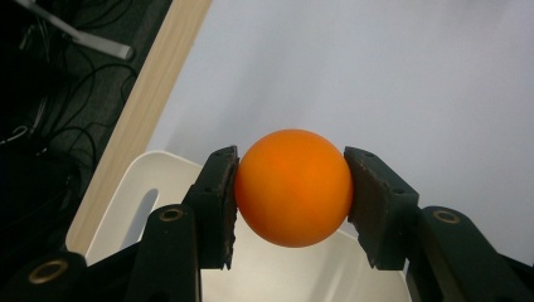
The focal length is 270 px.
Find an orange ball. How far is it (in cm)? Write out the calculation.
Location: (294, 180)
Edges: (293, 130), (293, 246)
Apparent span = 246 − 130 = 116 px
Real span ≈ 3.9 cm
Distance from the camera = focal length × real span / apparent span = 270 × 3.9 / 116 = 9.1 cm
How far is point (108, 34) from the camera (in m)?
1.394
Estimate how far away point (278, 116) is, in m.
0.378
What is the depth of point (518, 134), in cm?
30.1
